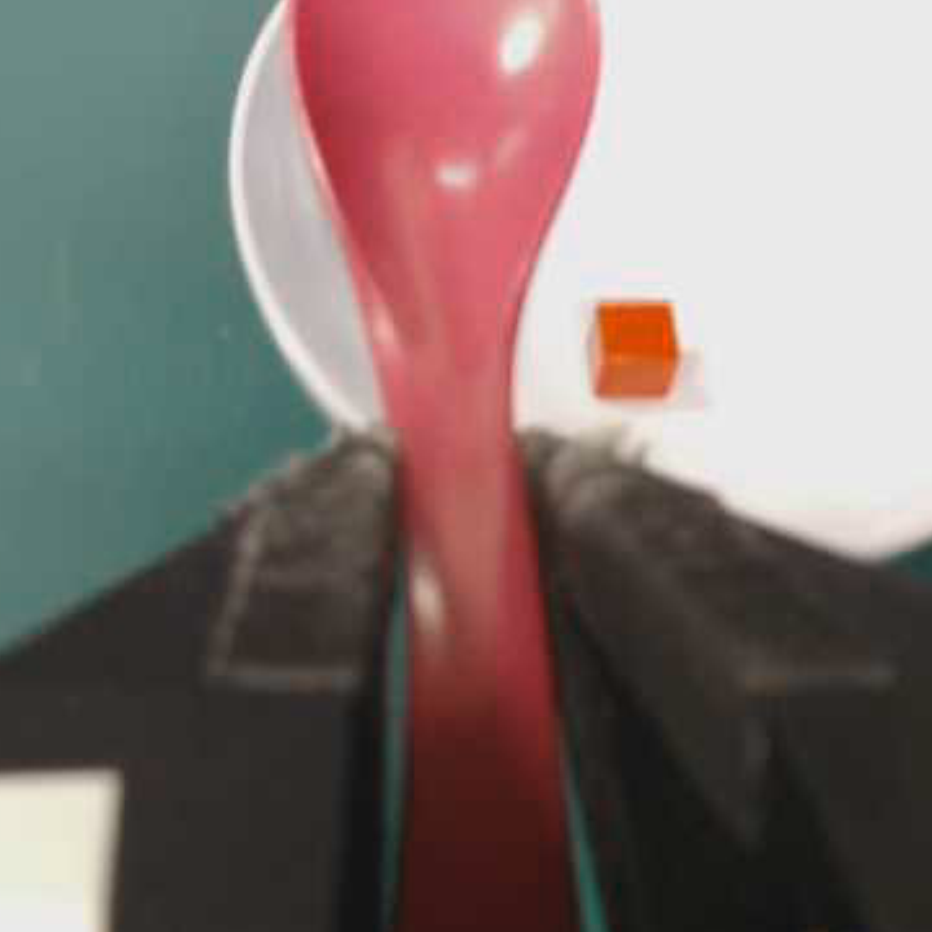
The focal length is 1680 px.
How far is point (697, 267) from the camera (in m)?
0.35
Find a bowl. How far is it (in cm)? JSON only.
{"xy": [853, 151], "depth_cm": 34.1}
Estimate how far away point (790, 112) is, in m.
0.35
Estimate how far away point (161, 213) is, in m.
0.36
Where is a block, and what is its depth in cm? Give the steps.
Position in the image: (632, 350)
Edge pixels: (635, 304), (635, 399)
Span in the image = 399 - 304 = 95 px
Physical span: about 1.9 cm
Distance from the camera = focal length * physical span / span in the image = 1680 * 1.9 / 95 = 33.6 cm
